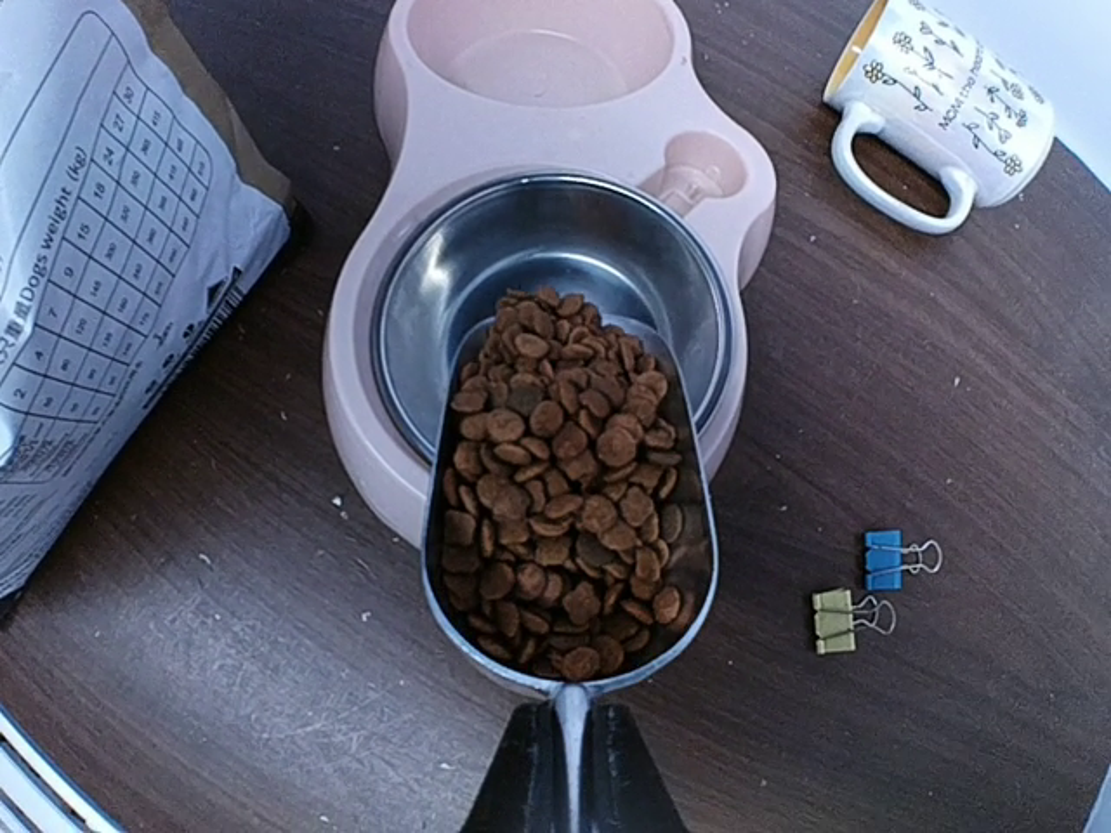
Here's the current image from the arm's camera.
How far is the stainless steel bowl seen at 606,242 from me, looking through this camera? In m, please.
0.203 metres
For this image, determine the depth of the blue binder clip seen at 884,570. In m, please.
0.221 metres
